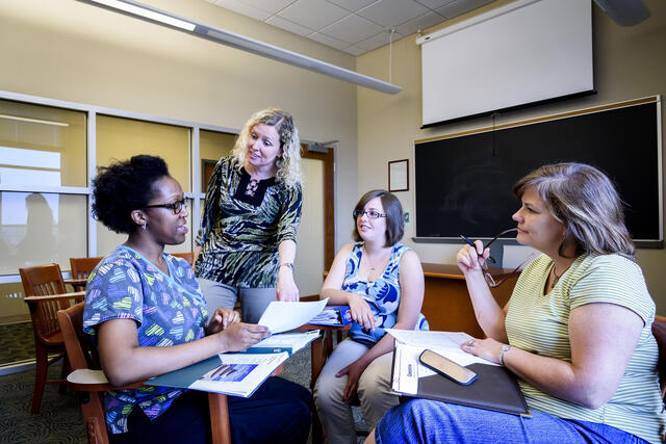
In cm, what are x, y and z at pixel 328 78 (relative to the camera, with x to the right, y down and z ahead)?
(-6, -191, 521)

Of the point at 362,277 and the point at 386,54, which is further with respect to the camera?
the point at 386,54

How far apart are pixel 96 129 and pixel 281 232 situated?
8.81ft

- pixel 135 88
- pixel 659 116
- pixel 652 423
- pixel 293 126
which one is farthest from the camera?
pixel 135 88

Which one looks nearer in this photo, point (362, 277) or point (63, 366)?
point (362, 277)

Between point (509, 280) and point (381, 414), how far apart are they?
2.05 meters

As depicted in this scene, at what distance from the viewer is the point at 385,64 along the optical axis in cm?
515

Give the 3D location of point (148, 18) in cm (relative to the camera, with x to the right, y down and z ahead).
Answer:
(-138, -152, 291)

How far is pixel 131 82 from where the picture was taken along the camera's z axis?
3.65 m

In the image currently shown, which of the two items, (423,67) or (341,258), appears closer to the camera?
(341,258)

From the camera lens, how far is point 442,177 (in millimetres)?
4480

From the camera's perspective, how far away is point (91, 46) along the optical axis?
344 cm

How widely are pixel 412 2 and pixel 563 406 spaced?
4269 millimetres

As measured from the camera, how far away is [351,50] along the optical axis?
17.5 ft

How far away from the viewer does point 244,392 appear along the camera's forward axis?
82 cm

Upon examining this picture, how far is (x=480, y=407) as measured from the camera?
0.84 metres

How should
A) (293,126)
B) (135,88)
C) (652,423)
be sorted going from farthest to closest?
(135,88) → (293,126) → (652,423)

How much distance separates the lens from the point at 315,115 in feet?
16.7

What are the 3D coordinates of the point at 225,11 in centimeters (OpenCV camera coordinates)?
(-117, -229, 425)

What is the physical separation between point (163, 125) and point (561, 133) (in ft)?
12.3

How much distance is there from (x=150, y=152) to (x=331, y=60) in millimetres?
2727

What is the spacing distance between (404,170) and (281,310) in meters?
4.07

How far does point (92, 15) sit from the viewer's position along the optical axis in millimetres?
3443
